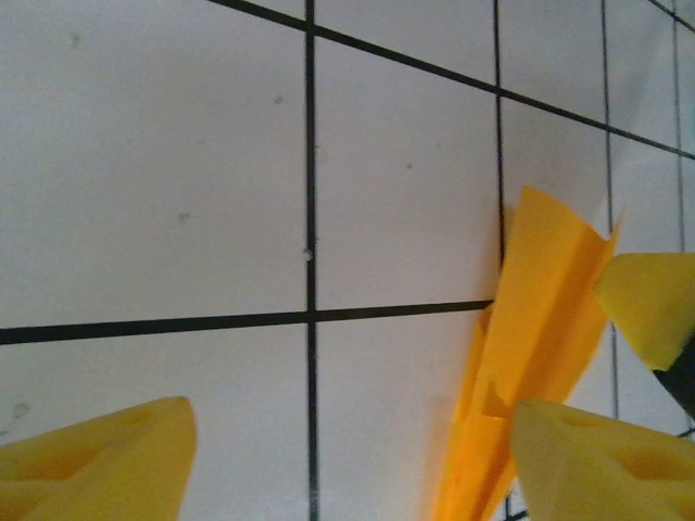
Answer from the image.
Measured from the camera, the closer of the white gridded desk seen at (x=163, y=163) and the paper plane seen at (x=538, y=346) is the white gridded desk.
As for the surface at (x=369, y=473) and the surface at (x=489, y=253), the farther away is the surface at (x=489, y=253).
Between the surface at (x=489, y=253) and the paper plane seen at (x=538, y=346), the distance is 5.4 cm.
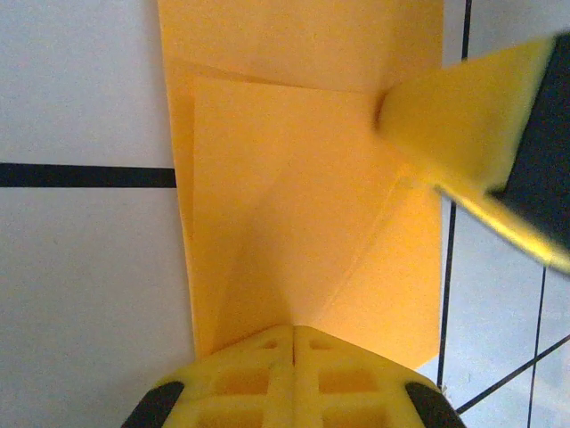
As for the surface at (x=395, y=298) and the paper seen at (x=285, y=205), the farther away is the surface at (x=395, y=298).
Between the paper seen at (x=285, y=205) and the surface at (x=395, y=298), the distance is 5.8 cm.
